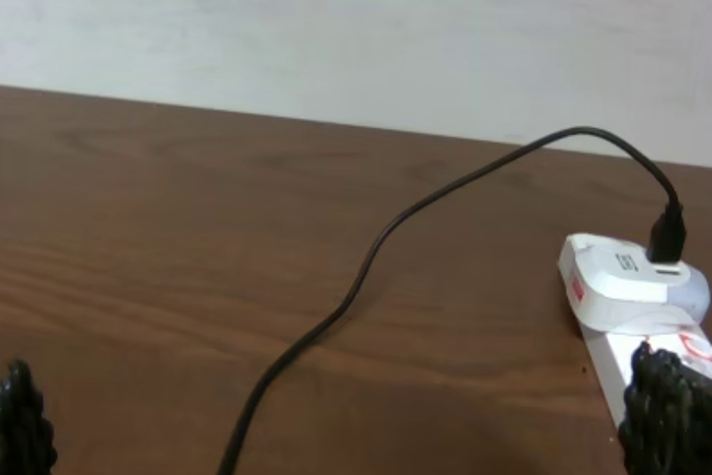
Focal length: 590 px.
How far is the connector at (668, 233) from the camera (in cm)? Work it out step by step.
True span ≈ 3.4 cm
Opposite edges: (661, 262), (676, 203)
Apparent span = √((676 − 661)² + (262 − 203)²) = 61 px
Depth = focal length × true span / apparent span = 590 × 3.4 / 61 = 32.9 cm
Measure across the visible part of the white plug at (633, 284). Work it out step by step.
True span ≈ 5.1 cm
Opposite edges: (624, 333), (641, 247)
Apparent span = √((641 − 624)² + (333 − 247)²) = 88 px
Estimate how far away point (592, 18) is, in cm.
53.9
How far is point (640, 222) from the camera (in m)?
0.47
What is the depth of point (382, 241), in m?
0.41
